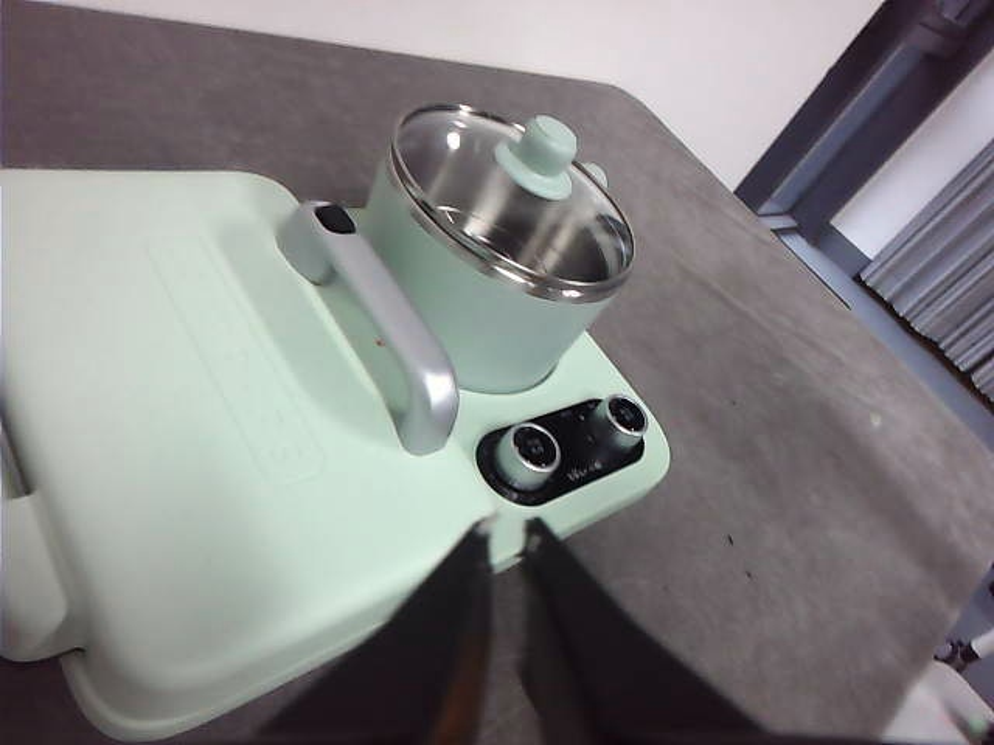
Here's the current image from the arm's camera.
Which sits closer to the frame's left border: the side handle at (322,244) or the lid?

the side handle

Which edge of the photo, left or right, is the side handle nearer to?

left

